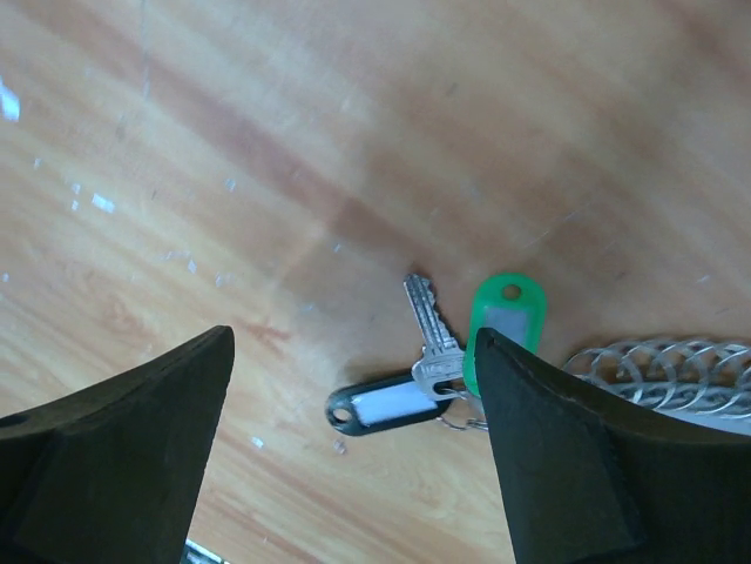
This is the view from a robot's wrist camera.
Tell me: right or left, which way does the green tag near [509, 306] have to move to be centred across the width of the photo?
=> Left.
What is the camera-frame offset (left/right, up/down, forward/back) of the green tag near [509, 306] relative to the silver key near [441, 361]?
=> 18 millimetres right, then 20 millimetres up, then 19 millimetres back.
